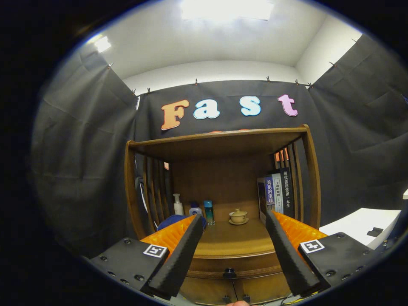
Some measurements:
Input: Tell me the distance from the viewpoint to the point at [250, 115]. Give it in mm.
Output: The point at [250, 115] sits about 1356 mm away.
Input: Estimate the distance from the camera to the point at [345, 160]. Give it in mm.
Output: That's 831 mm.
Input: how far away is the white pump bottle @ [177, 205] from the camera in this shot
Give it in mm.
Output: Depth: 705 mm.
